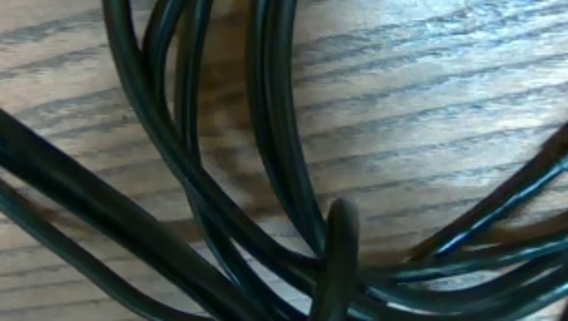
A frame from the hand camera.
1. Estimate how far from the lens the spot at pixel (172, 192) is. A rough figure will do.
14 centimeters
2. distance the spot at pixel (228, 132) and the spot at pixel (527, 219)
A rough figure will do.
7 centimeters
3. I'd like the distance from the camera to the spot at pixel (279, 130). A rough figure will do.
13 centimeters
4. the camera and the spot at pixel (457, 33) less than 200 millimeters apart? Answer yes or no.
Yes
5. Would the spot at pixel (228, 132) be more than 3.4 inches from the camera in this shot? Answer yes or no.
Yes
